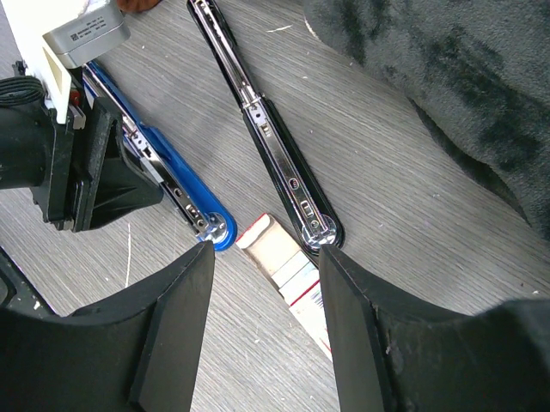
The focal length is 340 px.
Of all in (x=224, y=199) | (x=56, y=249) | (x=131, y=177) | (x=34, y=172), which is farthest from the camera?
(x=56, y=249)

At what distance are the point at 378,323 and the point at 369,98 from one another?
260 mm

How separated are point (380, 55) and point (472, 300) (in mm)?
185

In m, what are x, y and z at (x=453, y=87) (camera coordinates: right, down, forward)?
(0.089, -0.060, 0.163)

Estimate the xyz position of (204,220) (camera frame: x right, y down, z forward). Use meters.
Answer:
(-0.058, 0.009, 0.302)

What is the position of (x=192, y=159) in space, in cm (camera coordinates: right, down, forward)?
(-7.8, -5.0, 33.5)

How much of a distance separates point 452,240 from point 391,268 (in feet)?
0.16

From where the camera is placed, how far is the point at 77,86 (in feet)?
0.66

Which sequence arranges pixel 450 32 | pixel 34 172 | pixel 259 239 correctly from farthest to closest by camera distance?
pixel 259 239 > pixel 34 172 > pixel 450 32

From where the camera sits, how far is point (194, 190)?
318 millimetres

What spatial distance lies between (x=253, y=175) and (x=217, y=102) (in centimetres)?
8.8

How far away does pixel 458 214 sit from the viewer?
25.7 cm

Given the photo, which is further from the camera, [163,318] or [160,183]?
[160,183]

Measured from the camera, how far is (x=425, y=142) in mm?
273

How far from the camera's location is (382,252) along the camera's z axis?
10.59 inches

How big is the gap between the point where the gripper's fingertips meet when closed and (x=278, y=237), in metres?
0.14

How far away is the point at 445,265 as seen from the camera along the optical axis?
25.4cm

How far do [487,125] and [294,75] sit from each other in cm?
19.9

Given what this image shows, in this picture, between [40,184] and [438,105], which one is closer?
[438,105]

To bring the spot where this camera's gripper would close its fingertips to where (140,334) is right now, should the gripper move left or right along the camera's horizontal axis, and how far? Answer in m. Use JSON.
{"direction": "left", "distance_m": 0.024}

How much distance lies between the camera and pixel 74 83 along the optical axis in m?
0.20

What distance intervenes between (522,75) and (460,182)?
0.439ft

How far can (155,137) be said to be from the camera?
0.34 m

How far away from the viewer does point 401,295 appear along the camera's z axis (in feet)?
0.28

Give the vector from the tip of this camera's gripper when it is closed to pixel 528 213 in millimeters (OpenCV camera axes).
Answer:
(122, -16, 5)

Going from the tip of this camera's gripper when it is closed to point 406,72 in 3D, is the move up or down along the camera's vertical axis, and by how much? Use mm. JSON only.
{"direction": "up", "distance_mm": 92}
